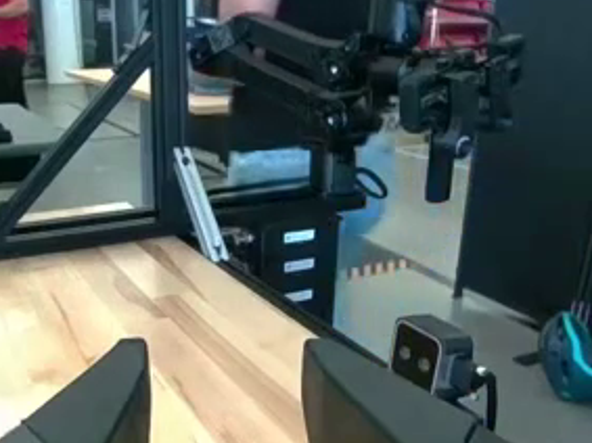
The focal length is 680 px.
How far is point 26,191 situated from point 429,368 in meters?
0.479

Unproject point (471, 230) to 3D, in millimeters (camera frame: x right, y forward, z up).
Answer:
(742, 3144, -46)

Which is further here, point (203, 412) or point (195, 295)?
point (195, 295)

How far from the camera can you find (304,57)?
3.085 feet

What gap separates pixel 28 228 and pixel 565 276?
2.409m

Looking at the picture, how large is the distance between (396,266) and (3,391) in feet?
10.404

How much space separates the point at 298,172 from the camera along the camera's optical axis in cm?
96.6

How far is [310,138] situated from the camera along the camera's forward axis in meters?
0.949

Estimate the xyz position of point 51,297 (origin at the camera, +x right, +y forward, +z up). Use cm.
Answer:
(-23.6, 62.3, -7.4)

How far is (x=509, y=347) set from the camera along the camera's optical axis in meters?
2.718

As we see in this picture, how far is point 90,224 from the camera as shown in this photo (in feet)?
2.675

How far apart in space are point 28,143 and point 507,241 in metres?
2.333

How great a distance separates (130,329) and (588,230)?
2.428m

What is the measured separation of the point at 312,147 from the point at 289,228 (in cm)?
12.3

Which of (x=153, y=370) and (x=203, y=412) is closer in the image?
(x=203, y=412)

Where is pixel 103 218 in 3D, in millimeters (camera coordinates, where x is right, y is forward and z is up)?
(-241, 825, 4)

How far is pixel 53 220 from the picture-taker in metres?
0.797

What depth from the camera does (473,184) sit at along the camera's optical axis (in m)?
3.105

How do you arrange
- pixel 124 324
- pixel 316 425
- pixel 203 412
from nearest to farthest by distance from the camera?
pixel 316 425
pixel 203 412
pixel 124 324

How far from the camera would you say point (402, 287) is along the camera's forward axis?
10.805 feet

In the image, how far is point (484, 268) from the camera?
311.1 centimetres

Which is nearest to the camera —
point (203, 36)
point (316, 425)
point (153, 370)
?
point (316, 425)

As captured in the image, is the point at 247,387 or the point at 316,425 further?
the point at 247,387
